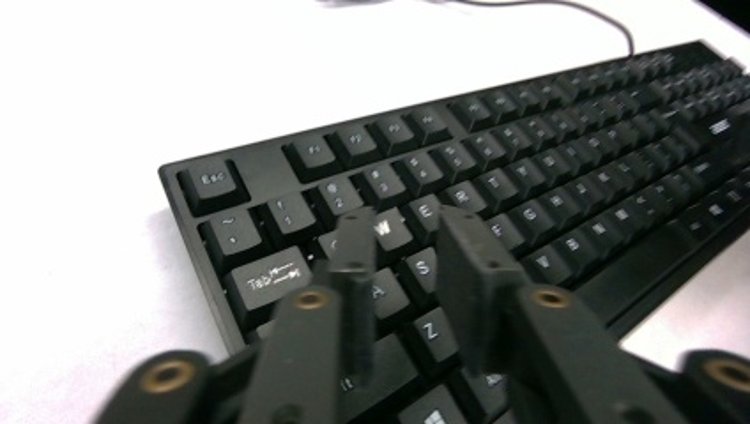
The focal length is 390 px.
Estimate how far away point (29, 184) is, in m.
0.133
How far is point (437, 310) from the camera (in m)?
0.125
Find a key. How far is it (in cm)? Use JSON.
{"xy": [214, 191], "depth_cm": 12.6}
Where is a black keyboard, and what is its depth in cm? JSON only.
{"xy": [582, 154], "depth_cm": 18.8}
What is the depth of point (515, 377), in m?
0.070
